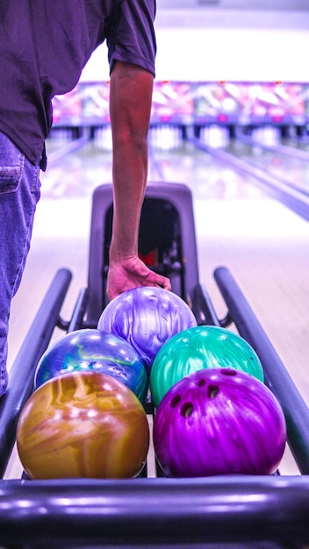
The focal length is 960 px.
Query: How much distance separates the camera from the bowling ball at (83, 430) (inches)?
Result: The camera is 60.9in from the bowling ball at (83, 430).
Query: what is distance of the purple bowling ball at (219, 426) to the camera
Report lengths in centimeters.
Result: About 156.9cm from the camera.
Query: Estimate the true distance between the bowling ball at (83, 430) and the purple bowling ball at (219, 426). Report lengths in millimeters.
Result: They're about 221mm apart.
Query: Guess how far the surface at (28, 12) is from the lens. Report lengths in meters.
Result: Roughly 1.613m.
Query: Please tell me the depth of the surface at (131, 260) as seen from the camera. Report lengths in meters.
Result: 2.205m.
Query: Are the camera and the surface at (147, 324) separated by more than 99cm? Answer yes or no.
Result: yes
